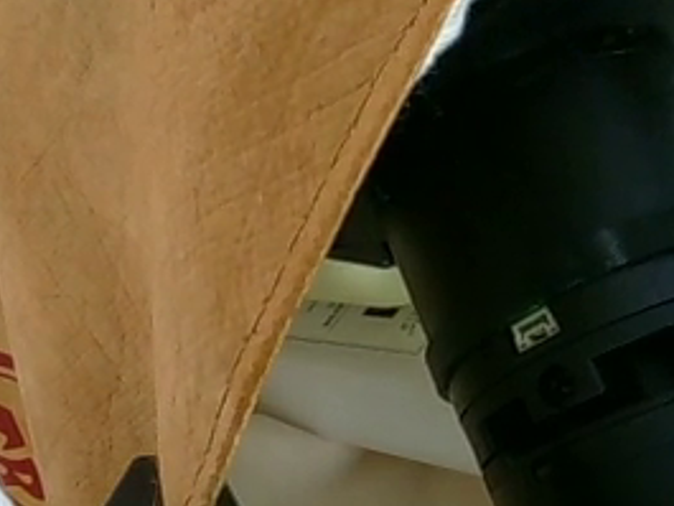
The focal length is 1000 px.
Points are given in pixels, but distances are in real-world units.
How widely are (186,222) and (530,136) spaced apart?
0.059 meters

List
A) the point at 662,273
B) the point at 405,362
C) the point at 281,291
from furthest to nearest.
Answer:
the point at 405,362 > the point at 662,273 > the point at 281,291

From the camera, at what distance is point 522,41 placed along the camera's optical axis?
158 millimetres

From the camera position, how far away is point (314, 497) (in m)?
0.383

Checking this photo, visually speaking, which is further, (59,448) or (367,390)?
(367,390)

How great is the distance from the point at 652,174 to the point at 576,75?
0.019 m

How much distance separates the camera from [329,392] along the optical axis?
37.4 cm

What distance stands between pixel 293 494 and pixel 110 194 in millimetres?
266

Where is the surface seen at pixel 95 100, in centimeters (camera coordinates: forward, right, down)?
(13.9, -3.4, -2.1)

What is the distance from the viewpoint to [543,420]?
0.147m

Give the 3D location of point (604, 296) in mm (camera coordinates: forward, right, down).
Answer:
(145, 36, 6)

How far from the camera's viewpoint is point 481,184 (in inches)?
6.17

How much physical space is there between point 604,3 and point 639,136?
2.0 centimetres

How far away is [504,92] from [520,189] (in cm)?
1.6

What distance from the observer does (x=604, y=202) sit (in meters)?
0.150

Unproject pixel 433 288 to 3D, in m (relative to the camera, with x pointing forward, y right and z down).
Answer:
(0.164, 0.015, 0.006)

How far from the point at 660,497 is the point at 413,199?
58 millimetres

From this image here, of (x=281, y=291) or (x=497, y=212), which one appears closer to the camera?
(x=281, y=291)

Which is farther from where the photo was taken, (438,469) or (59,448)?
(438,469)

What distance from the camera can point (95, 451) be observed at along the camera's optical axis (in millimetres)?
149

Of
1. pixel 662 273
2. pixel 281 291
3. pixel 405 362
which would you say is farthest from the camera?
pixel 405 362

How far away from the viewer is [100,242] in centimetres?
14.3

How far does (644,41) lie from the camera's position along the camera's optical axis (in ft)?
0.536
